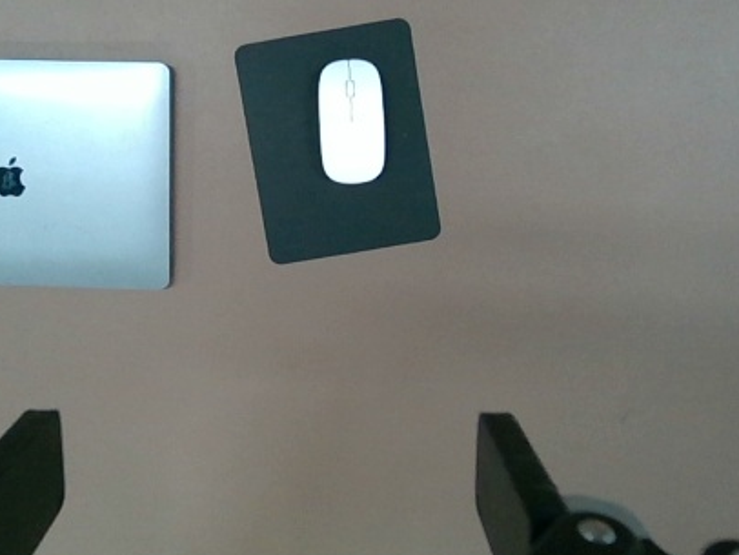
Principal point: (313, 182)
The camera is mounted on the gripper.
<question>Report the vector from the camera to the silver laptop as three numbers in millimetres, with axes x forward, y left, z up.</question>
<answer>657, 290, 12</answer>
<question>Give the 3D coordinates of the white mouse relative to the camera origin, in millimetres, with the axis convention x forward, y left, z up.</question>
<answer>644, -34, 91</answer>
